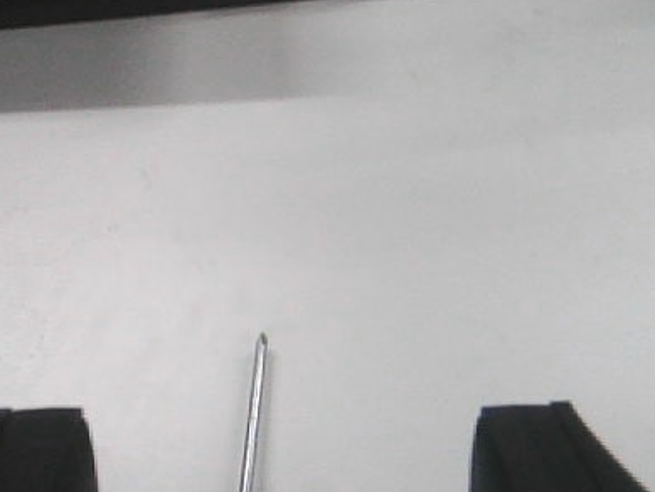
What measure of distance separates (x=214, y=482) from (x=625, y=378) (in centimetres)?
20.4

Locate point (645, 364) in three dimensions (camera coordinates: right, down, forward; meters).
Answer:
(0.156, 0.058, 0.420)

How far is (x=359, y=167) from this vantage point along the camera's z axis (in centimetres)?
49.8

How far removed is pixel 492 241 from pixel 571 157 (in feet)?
0.27

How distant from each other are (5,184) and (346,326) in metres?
0.22

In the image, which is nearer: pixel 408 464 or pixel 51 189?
pixel 408 464

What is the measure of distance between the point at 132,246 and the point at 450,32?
263mm

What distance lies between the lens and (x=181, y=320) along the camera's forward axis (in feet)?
1.43

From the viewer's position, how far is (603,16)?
57.8 cm

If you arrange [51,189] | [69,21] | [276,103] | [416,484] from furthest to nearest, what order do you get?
[69,21]
[276,103]
[51,189]
[416,484]

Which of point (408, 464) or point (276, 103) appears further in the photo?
point (276, 103)

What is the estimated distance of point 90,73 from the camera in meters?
0.55

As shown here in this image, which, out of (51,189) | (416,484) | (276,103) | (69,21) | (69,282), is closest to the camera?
(416,484)

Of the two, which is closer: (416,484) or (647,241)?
(416,484)

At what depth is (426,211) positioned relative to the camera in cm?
47.8

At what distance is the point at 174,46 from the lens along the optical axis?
1.852 feet

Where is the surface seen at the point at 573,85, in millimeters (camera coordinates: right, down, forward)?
(155, -101, 538)

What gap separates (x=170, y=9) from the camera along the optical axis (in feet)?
1.92

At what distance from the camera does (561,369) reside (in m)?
0.42

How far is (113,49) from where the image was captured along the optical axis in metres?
0.56

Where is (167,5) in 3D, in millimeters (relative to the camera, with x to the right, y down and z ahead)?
(-113, -170, 586)

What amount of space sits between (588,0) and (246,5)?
0.24 m

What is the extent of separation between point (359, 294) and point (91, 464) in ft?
1.11
